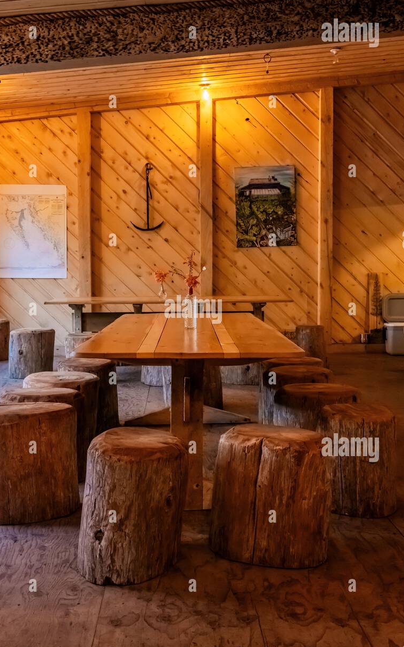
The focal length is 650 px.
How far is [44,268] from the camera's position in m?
8.51

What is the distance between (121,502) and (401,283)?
22.2 feet

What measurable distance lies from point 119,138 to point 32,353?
127 inches

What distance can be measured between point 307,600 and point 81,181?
6916 millimetres

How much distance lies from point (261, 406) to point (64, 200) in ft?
16.7

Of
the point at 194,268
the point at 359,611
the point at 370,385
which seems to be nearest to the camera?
the point at 359,611

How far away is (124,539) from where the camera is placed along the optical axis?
2.26m

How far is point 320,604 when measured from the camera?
2.13m

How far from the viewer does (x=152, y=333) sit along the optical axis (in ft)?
11.4

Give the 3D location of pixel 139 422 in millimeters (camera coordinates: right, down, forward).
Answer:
(-439, 701, 4558)

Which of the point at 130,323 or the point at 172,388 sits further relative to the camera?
the point at 130,323

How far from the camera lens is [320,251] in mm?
8122

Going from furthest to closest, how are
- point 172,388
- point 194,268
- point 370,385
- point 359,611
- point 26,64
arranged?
point 194,268, point 370,385, point 26,64, point 172,388, point 359,611

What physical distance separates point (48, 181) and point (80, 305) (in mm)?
2363

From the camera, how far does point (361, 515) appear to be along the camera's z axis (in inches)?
115

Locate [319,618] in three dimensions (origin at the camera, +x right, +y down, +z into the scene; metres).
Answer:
(0.37, 0.93, 2.04)

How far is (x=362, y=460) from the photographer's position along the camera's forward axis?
2898 mm

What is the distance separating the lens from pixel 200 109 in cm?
810

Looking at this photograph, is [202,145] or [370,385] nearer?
[370,385]

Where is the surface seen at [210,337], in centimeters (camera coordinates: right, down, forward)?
(4, 7, 325)

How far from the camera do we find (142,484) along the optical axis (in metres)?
2.28

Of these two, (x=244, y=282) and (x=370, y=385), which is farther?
(x=244, y=282)

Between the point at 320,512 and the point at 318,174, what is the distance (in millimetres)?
6424
